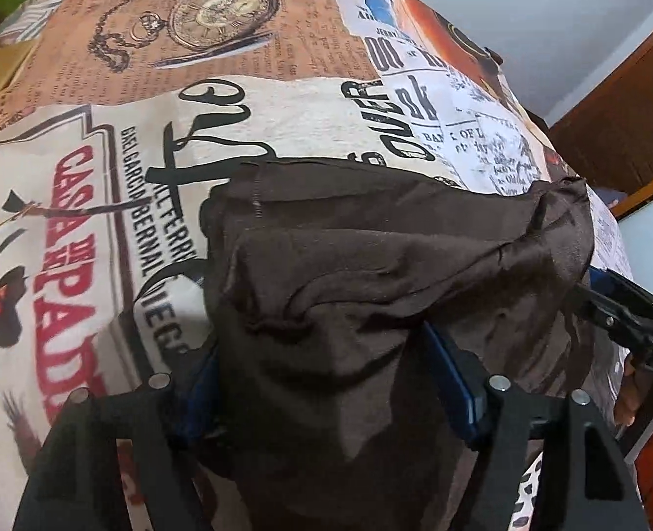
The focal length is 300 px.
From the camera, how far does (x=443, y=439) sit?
101 millimetres

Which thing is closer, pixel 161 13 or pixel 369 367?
pixel 369 367

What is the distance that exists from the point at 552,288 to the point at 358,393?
0.112 m

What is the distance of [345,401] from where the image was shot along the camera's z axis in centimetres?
9.4

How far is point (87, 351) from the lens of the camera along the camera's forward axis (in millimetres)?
91

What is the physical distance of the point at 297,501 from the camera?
0.082 metres

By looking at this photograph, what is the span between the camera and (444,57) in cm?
35.6

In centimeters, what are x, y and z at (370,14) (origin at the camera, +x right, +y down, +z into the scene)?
(6.0, -34.7, 31.1)

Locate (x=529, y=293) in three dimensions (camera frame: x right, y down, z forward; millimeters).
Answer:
(97, 15, 121)

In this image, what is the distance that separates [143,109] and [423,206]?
233 mm

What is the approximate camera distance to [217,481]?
0.275ft

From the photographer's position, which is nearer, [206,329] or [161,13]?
[206,329]

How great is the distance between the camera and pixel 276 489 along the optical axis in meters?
0.084

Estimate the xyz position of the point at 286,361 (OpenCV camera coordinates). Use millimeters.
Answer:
(-13, 31, 94)

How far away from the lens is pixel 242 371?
95 millimetres

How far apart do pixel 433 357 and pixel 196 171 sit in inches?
6.19

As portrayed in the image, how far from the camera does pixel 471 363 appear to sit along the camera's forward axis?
0.270 ft

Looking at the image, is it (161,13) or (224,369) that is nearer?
(224,369)

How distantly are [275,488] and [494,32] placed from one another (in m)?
1.801

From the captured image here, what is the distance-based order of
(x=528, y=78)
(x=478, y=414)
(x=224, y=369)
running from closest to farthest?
(x=478, y=414) < (x=224, y=369) < (x=528, y=78)

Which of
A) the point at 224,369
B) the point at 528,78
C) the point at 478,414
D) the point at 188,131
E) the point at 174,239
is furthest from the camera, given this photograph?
the point at 528,78

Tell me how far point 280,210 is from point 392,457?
4.23 inches

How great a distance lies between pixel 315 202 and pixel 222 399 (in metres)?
0.087
